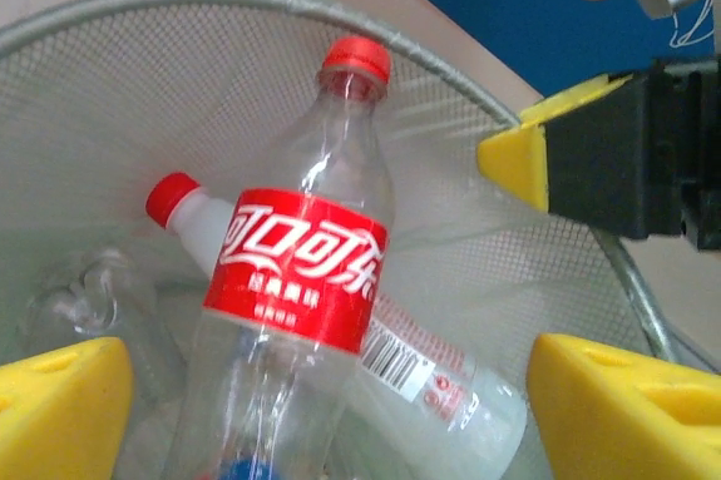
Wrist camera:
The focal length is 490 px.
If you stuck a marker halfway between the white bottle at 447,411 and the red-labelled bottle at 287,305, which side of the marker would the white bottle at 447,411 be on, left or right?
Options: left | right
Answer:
right
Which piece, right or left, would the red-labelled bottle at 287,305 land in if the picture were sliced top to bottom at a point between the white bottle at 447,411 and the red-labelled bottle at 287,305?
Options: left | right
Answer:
left
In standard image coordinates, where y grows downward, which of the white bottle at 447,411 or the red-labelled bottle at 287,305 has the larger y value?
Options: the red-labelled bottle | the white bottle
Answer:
the white bottle
